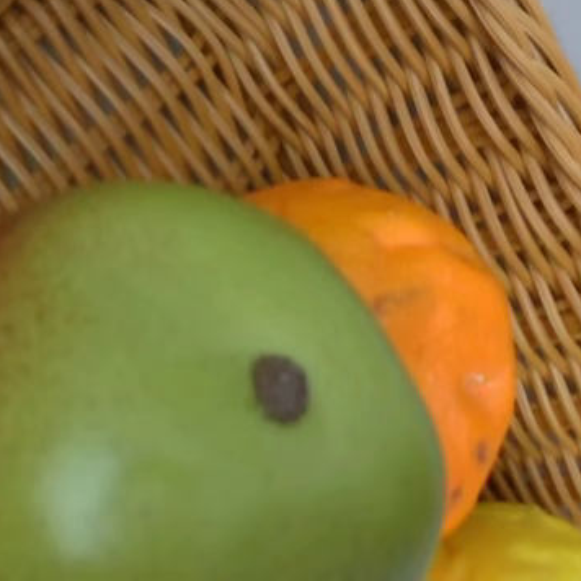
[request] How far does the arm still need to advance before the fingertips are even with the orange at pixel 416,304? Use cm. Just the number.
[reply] 6.3
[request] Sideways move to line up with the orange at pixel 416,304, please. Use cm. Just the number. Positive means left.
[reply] -3.8
